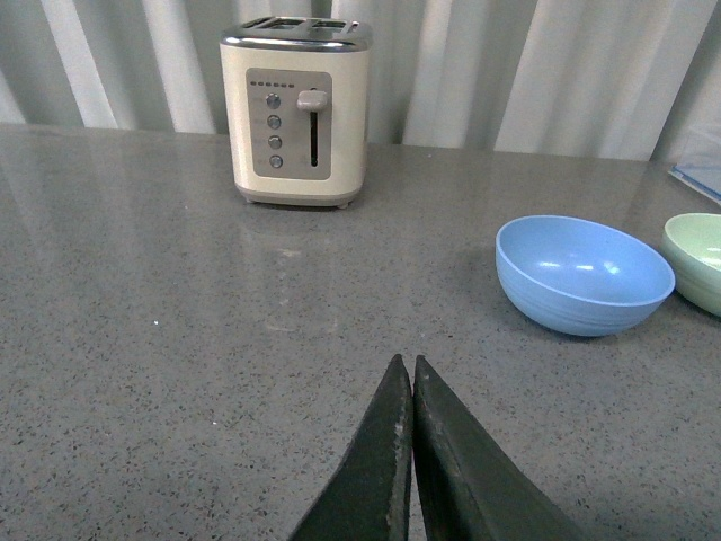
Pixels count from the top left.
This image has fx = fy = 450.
Q: Roughly how far is the spot at pixel 487,157 from the spot at pixel 193,481 in the actual scene?
A: 64.3 centimeters
Q: How far from the camera would you say the spot at pixel 88,271 is?
A: 40.3 centimeters
Q: Kindly provide the distance between the spot at pixel 88,271 and the spot at pixel 401,463.
A: 42.1 centimeters
Q: In this picture, how far from the camera is the spot at pixel 487,157?
A: 72.5 centimeters
Q: distance camera the spot at pixel 96,166
A: 61.7 centimeters
Q: From where this photo was taken, how far away is the spot at pixel 401,463?
A: 6.7 centimeters
